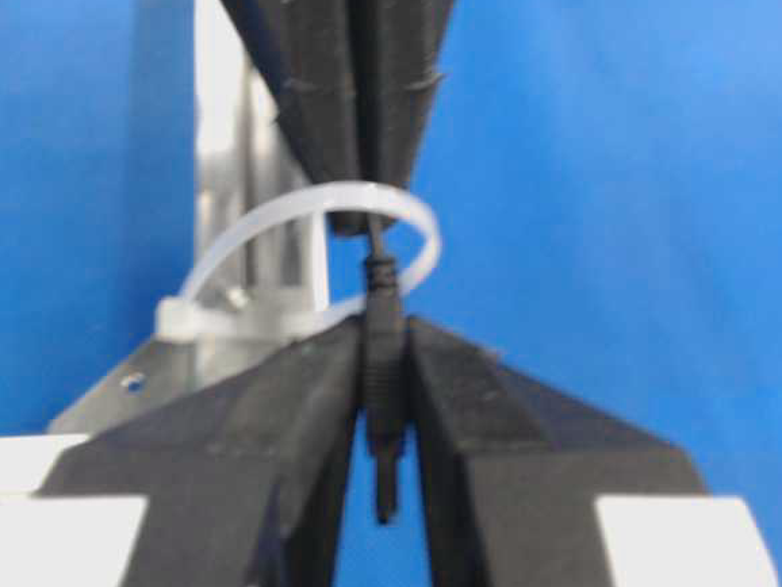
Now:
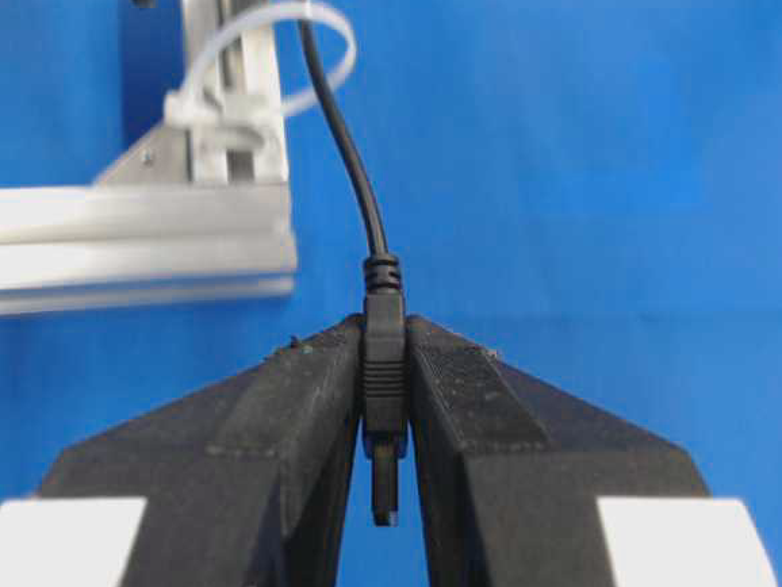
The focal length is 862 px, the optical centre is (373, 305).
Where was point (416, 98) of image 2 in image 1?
[507, 283]
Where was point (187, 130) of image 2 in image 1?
[191, 344]
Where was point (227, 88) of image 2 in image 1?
[252, 286]
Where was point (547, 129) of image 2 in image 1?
[687, 326]
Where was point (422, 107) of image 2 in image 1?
[517, 296]
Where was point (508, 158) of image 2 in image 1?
[635, 369]
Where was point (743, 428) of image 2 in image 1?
out of view
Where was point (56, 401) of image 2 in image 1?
out of view
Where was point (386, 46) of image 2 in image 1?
[467, 213]
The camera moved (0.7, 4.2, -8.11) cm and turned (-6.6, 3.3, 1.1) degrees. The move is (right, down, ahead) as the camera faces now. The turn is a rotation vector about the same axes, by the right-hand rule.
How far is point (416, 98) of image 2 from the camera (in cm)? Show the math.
In image 1: (507, 283)
Lens distortion: small
With the camera's turn undone = (507, 283) rotated by (6.6, -3.3, -1.1) degrees = (456, 181)
Disparity in y = 181 - 98 = 83 px
Pixels from centre = 181 - 305 = -124 px
Depth = (focal length · move down - pixels from centre · move ahead) / disparity = (862 · 4.2 - (-124) · (-8.11)) / 83 = (3620.4 - 1005.64) / 83 = 2614.76 / 83 = 31.5 cm
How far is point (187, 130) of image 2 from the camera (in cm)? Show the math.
In image 1: (191, 344)
Lens distortion: small
With the camera's turn undone = (191, 344) rotated by (6.6, -3.3, -1.1) degrees = (138, 248)
Disparity in y = 248 - 130 = 118 px
Pixels from centre = 248 - 305 = -57 px
Depth = (focal length · move down - pixels from centre · move ahead) / disparity = (862 · 4.2 - (-57) · (-8.11)) / 118 = (3620.4 - 462.27) / 118 = 3158.13 / 118 = 26.8 cm
